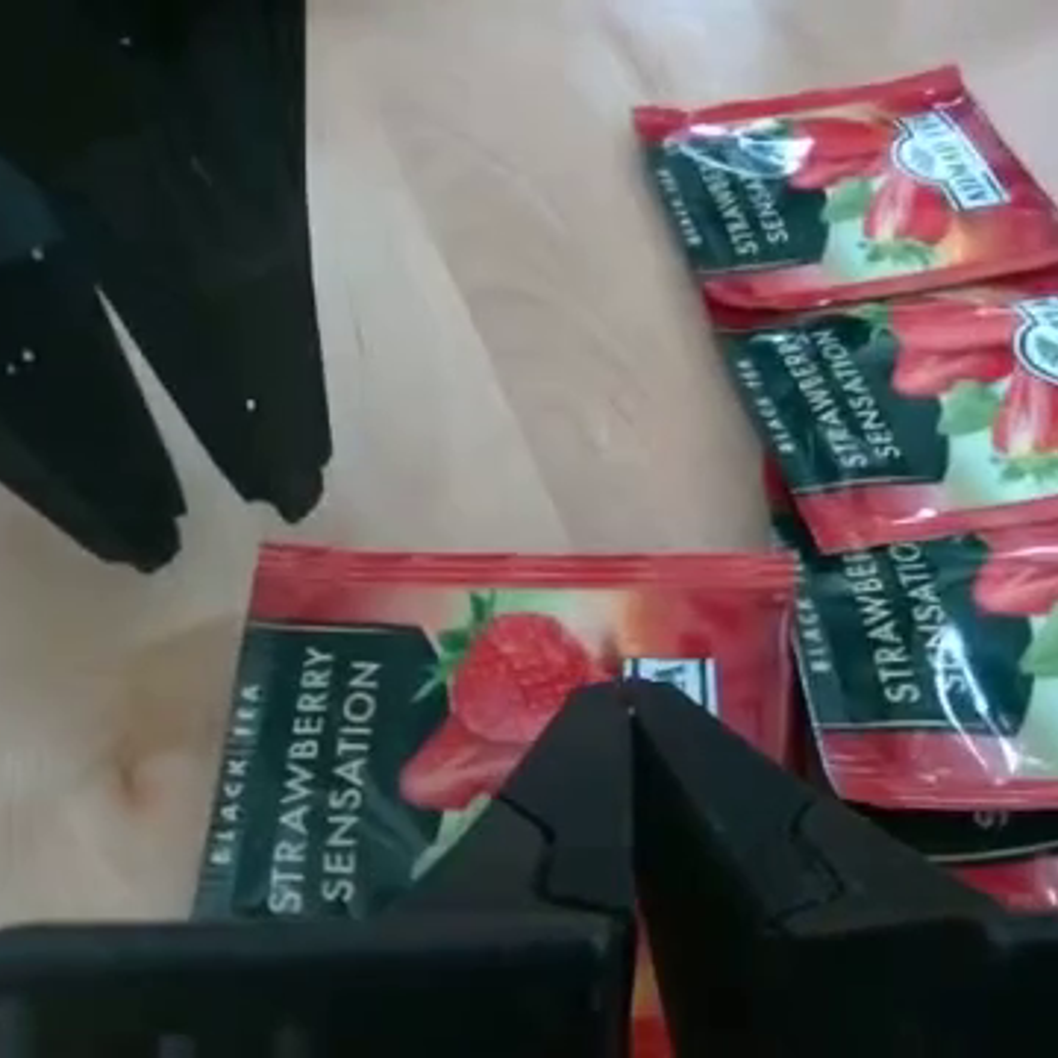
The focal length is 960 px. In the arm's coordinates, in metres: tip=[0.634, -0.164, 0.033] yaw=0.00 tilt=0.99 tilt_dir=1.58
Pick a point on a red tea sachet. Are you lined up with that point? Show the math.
Red tea sachet: pixel (430, 706)
Going straight down, the gripper lands at: (605, 788)
Error right in the picture: about -0.024 m
Error up in the picture: about 0.008 m
Picture right, in the arm's axes = (cos(yaw), sin(yaw)) = (cos(0.00), sin(0.00)) = (1.000, 0.000)
Picture up, in the arm's axes = (-sin(yaw), cos(yaw)) = (0.000, 1.000)
Move = error right * picture right + error up * picture up = -0.024 * (1.000, 0.000) + 0.008 * (0.000, 1.000) = (-0.024, 0.008) m
Goal = tip + move = (0.634, -0.164) + (-0.024, 0.008) = (0.610, -0.156) m
Length of the move = sqrt((-0.024)^2 + 0.008^2) = 0.025 m
Lined up (within 0.02 m)? 0.025 >= 0.02, so no
